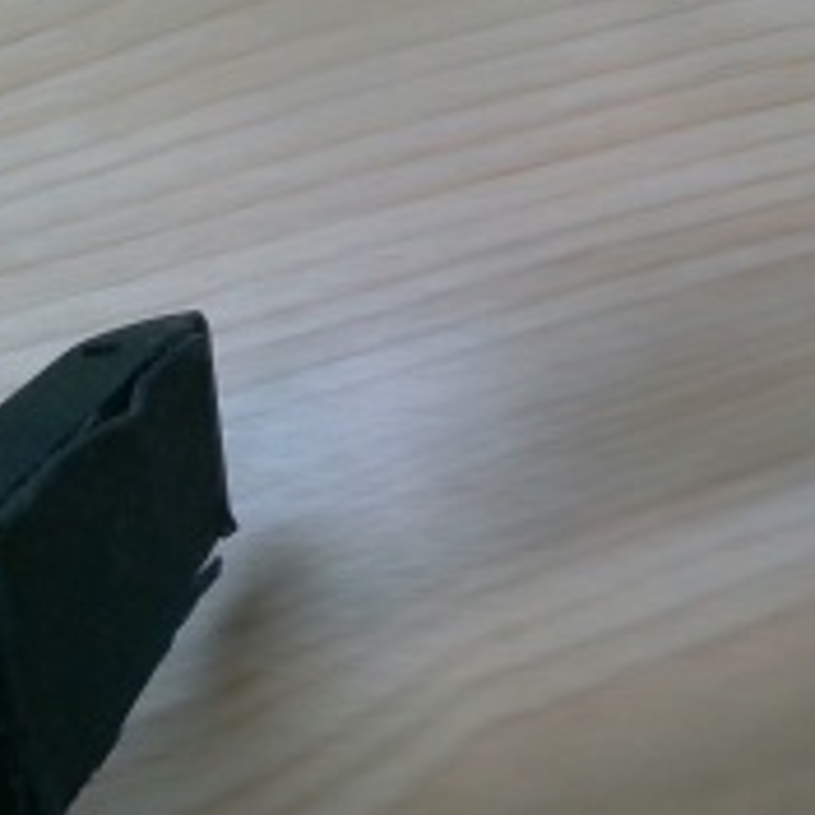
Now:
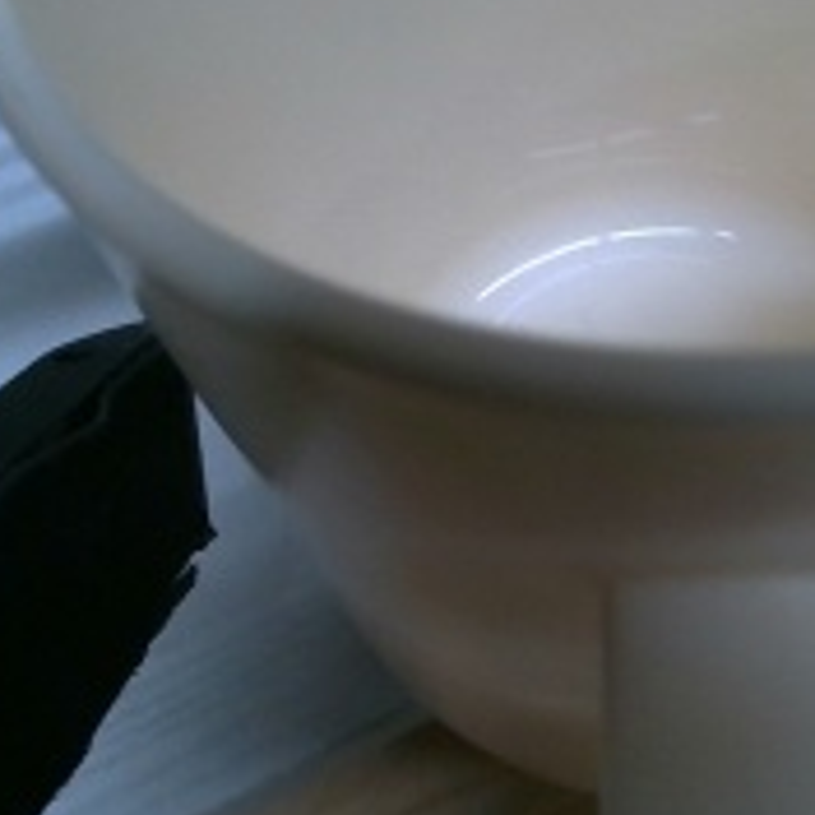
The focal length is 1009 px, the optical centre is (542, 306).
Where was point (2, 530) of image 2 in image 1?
on the gripper
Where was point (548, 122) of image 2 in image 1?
out of view
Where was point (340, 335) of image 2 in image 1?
moved
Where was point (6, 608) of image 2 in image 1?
on the gripper
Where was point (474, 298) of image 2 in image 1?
out of view
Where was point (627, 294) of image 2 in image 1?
out of view
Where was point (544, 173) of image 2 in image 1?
out of view
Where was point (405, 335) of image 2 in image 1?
out of view
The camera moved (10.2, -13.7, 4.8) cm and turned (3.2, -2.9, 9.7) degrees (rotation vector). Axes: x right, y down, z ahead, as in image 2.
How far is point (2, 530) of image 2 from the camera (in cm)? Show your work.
Match in image 1: it moves with the camera, so can't triangulate
Estimated depth ≈ 6.7 cm
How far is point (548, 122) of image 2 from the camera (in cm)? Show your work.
Match in image 1: out of view, so can't triangulate
Estimated depth ≈ 14.2 cm
